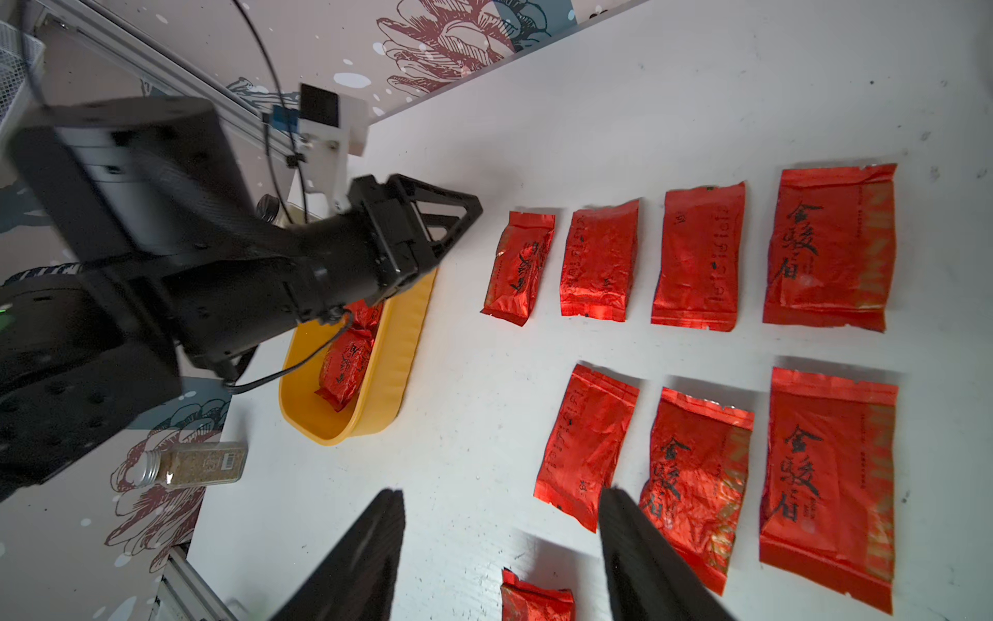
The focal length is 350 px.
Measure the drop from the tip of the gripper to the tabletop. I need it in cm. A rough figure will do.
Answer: 20 cm
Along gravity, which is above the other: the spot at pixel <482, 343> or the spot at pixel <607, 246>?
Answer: the spot at pixel <607, 246>
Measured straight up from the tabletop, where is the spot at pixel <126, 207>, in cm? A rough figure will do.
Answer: 26 cm
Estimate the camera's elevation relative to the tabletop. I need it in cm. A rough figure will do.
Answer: 29 cm
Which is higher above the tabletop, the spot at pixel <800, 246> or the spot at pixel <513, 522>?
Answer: the spot at pixel <800, 246>
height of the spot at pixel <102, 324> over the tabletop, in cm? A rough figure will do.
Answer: 26 cm
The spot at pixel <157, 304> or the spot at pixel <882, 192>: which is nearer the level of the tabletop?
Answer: the spot at pixel <882, 192>
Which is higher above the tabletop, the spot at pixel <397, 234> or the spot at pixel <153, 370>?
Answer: the spot at pixel <153, 370>
